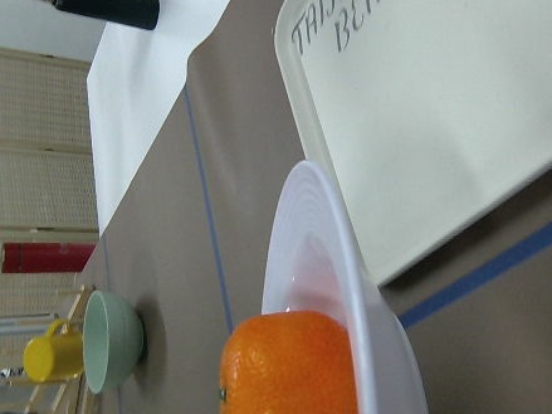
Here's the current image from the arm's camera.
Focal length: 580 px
What distance is the point at column 145, row 325 from the camera at? Give it in cm. Round it. Number only.
Answer: 82
Find the depth of the point at column 115, row 191. Give it in cm. Round it. Number only.
Answer: 137
Please tell me the depth of the point at column 522, row 9 as seen from the camera. Give it in cm. Round it. Number only.
Answer: 30
